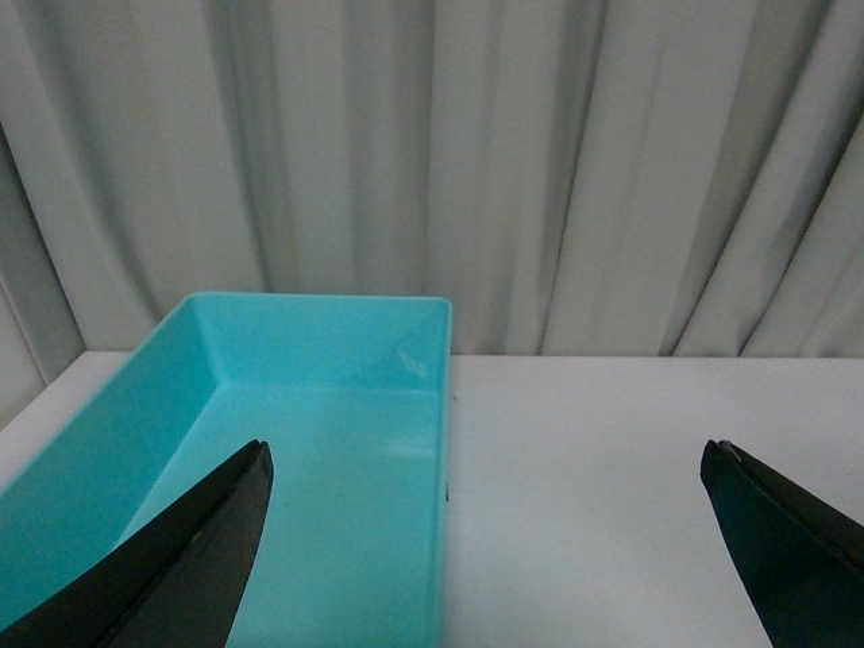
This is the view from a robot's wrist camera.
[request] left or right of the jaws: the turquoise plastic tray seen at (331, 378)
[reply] left
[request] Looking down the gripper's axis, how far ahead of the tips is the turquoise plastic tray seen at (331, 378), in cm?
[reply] 35.7
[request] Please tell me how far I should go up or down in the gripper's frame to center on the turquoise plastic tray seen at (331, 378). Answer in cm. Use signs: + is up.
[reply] -23.4
